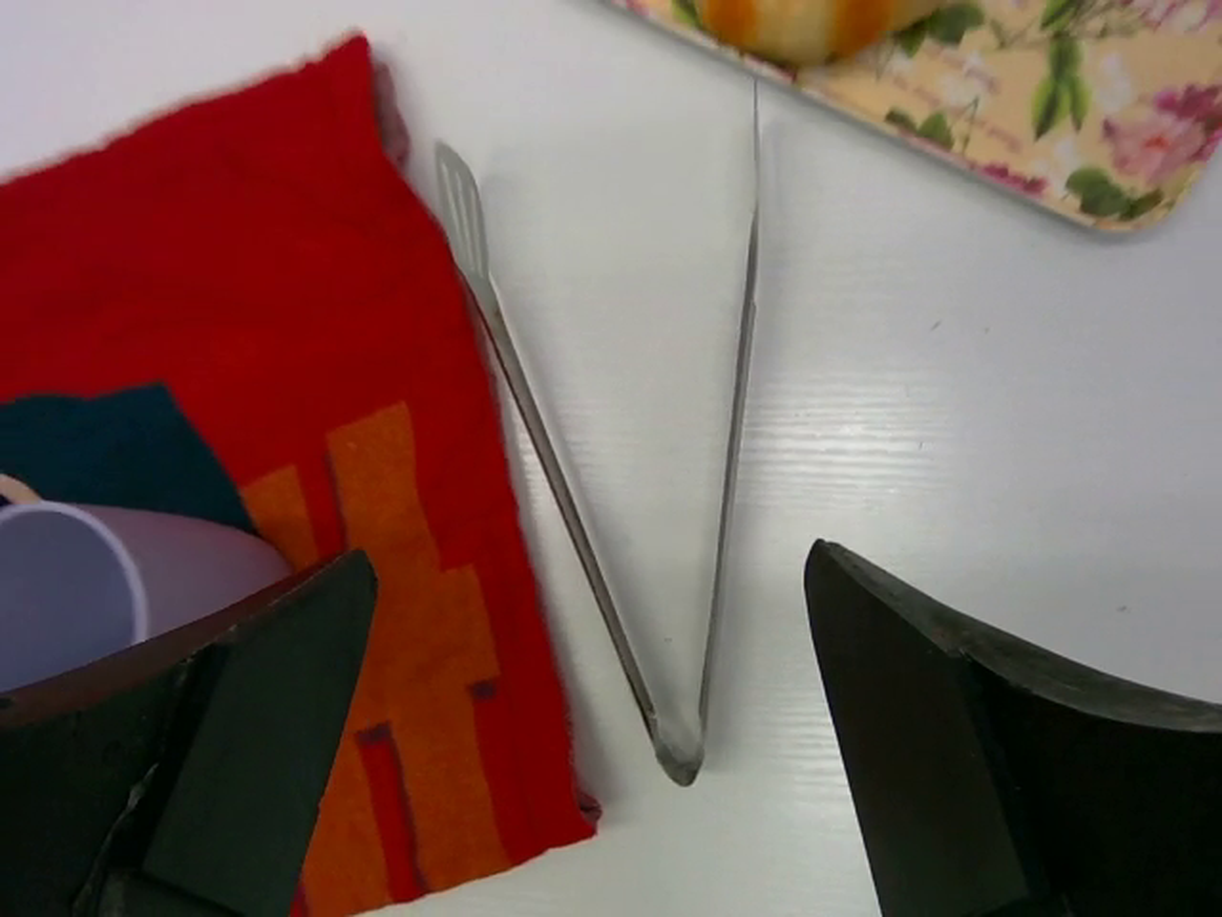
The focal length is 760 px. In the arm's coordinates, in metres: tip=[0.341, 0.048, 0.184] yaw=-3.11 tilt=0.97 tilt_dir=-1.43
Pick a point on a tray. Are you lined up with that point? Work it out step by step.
Tray: at (1075, 104)
Spot straight below the gripper: (663, 543)
Offset right in the image ≈ 0.165 m
Offset up in the image ≈ 0.170 m
Image right, in the arm's axes = (cos(yaw), sin(yaw)) = (cos(-3.11), sin(-3.11)) = (-1.000, -0.032)
Image up, in the arm's axes = (-sin(yaw), cos(yaw)) = (0.032, -1.000)
Move = offset right * image right + offset up * image up = 0.165 * (-1.000, -0.032) + 0.170 * (0.032, -1.000) = (-0.160, -0.175) m
Goal = tip + move = (0.341, 0.048) + (-0.160, -0.175) = (0.181, -0.127) m
Distance to move = sqrt((-0.160)^2 + (-0.175)^2) = 0.237 m
Lined up (within 0.02 m)? 0.237 >= 0.02, so no
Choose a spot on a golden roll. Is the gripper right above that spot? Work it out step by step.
Golden roll: at (795, 33)
Spot straight below the gripper: (663, 543)
Offset right in the image ≈ 0.056 m
Offset up in the image ≈ 0.194 m
Image right, in the arm's axes = (cos(yaw), sin(yaw)) = (cos(-3.11), sin(-3.11)) = (-1.000, -0.032)
Image up, in the arm's axes = (-sin(yaw), cos(yaw)) = (0.032, -1.000)
Move = offset right * image right + offset up * image up = 0.056 * (-1.000, -0.032) + 0.194 * (0.032, -1.000) = (-0.050, -0.196) m
Goal = tip + move = (0.341, 0.048) + (-0.050, -0.196) = (0.291, -0.148) m
Distance to move = sqrt((-0.050)^2 + (-0.196)^2) = 0.202 m
Lined up (within 0.02 m)? 0.202 >= 0.02, so no
